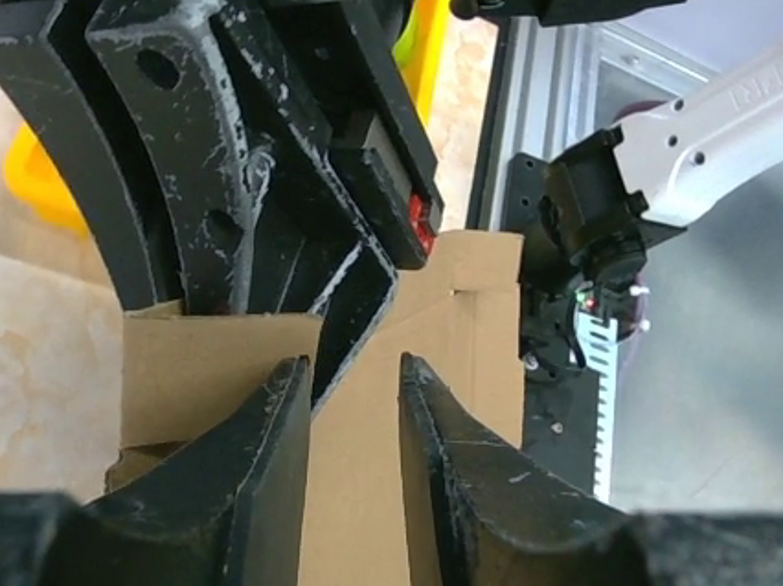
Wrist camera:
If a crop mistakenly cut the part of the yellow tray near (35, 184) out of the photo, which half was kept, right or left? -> right
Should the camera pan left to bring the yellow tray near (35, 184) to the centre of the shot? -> yes
